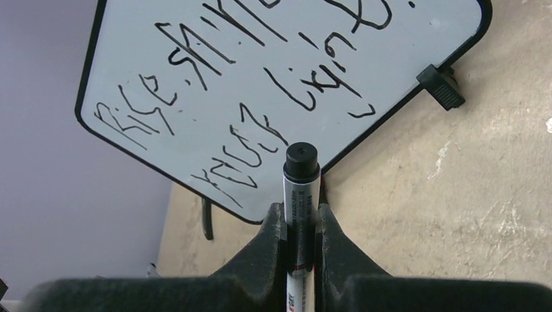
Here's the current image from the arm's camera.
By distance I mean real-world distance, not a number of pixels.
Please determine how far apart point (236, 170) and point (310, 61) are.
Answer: 13.2 centimeters
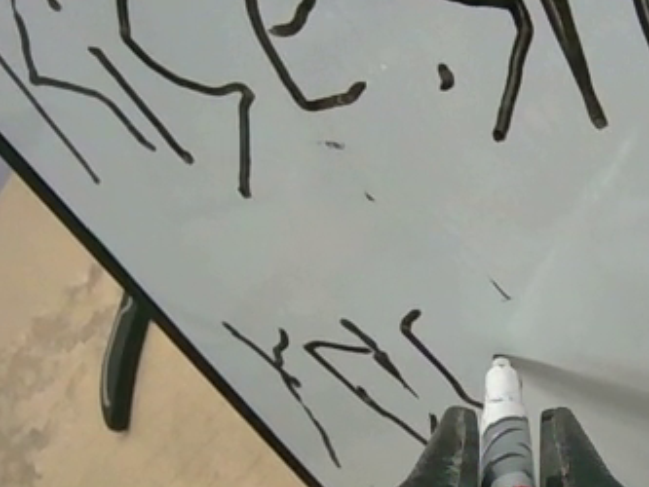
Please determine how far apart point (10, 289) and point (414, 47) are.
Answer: 48.0 centimeters
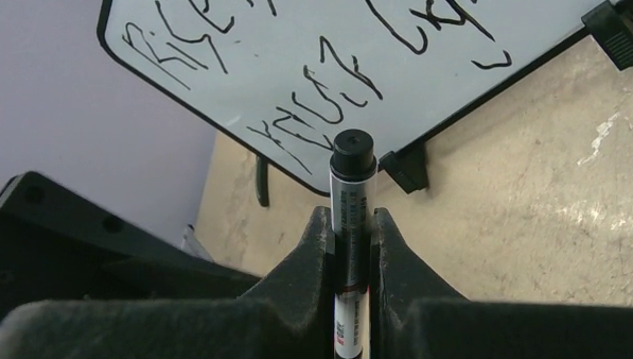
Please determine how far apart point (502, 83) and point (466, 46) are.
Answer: 2.9 centimeters
